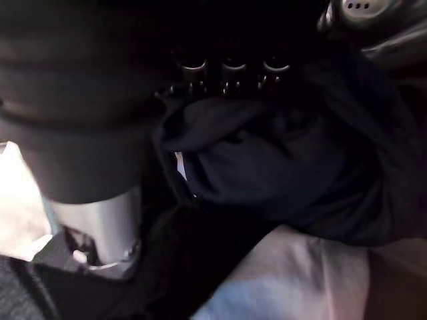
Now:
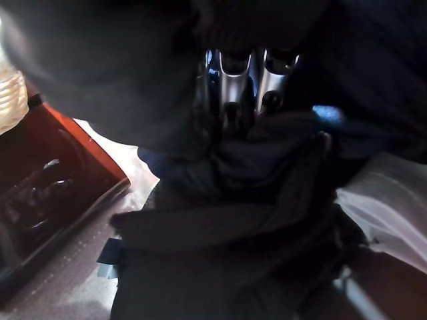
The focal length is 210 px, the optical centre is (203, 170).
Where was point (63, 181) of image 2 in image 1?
out of view
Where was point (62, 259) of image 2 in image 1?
out of view
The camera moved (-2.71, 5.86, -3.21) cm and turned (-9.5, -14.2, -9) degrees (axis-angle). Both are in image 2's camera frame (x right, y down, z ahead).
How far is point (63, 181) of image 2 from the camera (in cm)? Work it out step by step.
Same point in image 1: out of view, so can't triangulate
Depth ≈ 44.4 cm
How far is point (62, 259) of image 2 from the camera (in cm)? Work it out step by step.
Same point in image 1: out of view, so can't triangulate
Depth ≈ 43.4 cm
